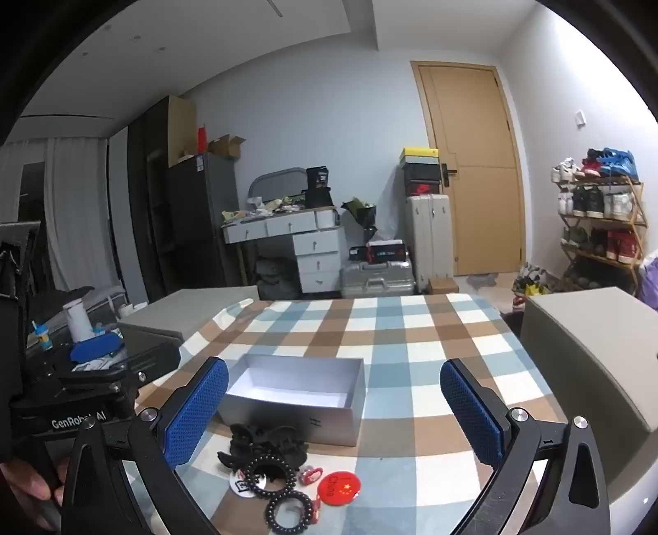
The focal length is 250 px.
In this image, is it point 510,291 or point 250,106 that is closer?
point 510,291

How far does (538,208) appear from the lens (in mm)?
1679

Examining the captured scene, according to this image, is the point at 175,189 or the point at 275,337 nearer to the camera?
the point at 275,337

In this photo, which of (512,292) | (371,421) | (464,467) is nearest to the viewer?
(464,467)

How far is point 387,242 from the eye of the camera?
5.039 ft

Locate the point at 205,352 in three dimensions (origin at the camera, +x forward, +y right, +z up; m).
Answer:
(0.499, -0.290, -0.148)

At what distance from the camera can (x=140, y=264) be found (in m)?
2.277

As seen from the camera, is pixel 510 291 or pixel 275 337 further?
pixel 510 291

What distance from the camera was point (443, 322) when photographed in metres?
0.501

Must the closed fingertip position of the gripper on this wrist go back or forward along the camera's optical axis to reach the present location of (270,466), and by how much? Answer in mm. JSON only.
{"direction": "forward", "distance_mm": 70}

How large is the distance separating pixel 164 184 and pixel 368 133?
2.043 metres

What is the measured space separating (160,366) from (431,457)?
26.2 centimetres

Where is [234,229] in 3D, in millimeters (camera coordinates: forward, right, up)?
(1927, -829, 464)

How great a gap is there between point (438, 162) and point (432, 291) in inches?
37.29

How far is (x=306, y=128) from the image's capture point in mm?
1994

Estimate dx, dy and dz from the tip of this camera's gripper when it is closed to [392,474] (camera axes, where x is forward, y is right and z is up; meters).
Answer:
(0.071, 0.057, -0.154)

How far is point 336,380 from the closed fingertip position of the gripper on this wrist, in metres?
0.224

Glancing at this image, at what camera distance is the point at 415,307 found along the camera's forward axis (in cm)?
60.2

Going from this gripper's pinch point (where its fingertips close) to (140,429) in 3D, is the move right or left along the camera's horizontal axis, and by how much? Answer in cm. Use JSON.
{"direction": "left", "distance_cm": 6.4}

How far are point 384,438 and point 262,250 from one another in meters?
2.294

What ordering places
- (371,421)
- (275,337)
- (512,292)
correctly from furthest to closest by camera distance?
(512,292), (275,337), (371,421)

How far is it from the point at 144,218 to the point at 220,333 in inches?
97.74

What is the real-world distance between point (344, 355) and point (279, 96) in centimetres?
252.4

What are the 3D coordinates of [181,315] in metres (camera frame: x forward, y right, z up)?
(0.618, -0.432, -0.082)

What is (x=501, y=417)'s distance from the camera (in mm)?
63

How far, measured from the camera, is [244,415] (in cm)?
27.0

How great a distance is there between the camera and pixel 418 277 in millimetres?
1730
